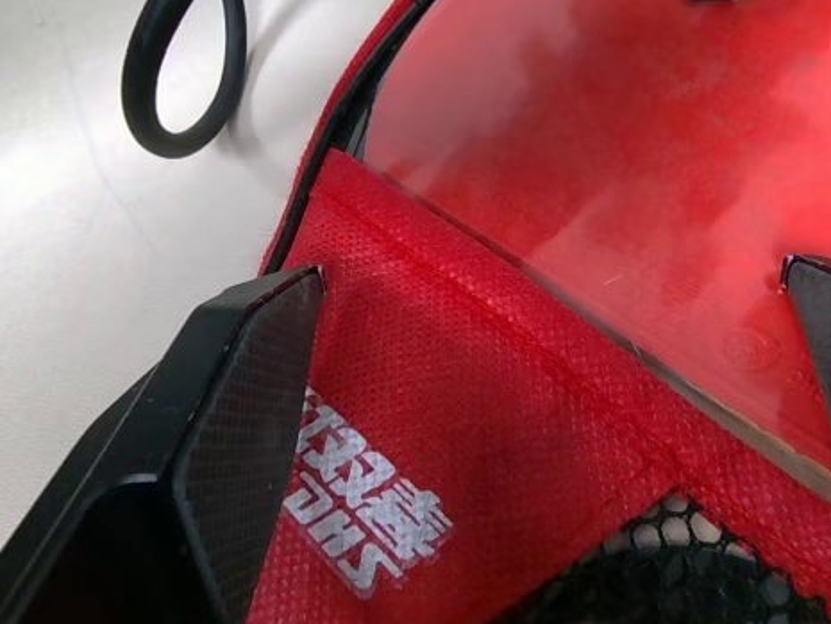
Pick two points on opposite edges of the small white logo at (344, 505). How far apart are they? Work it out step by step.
Physical span ≈ 1.6 cm
Edge pixels: (311, 545), (386, 456)
Span in pixels = √((386 - 311)² + (545 - 456)²) = 116 px
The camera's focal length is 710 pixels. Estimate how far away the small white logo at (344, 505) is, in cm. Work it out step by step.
Depth = focal length × physical span / span in pixels = 710 × 1.6 / 116 = 9.8 cm
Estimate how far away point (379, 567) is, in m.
0.095
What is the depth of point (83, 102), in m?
0.175
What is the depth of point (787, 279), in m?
0.093
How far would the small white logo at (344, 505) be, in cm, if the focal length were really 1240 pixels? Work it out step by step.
Depth = focal length × physical span / span in pixels = 1240 × 1.6 / 116 = 17.1 cm
